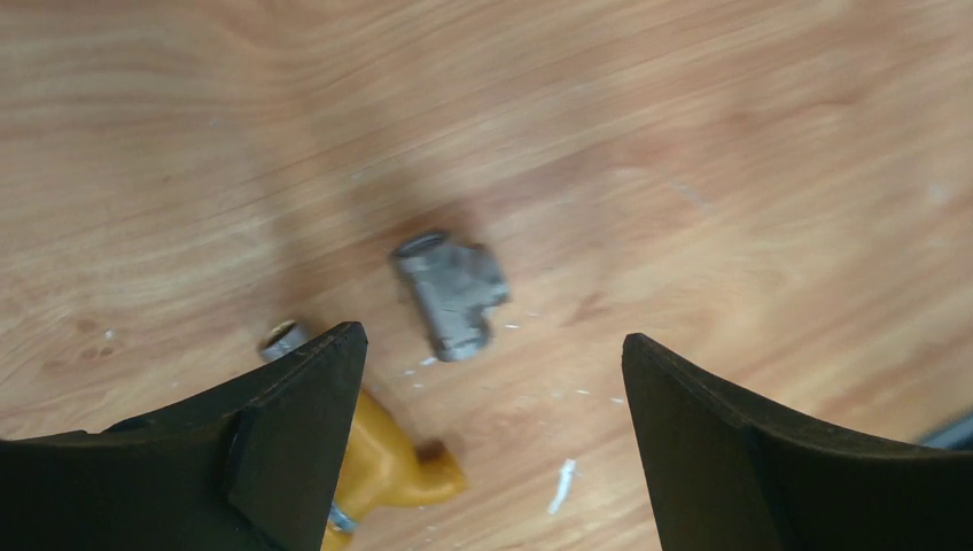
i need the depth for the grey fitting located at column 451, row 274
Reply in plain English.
It's roughly 18.0 cm from the lens.

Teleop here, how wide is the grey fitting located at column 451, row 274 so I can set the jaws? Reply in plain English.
I'd estimate 3.4 cm.

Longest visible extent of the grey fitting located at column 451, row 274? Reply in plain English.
Approximately 4.9 cm.

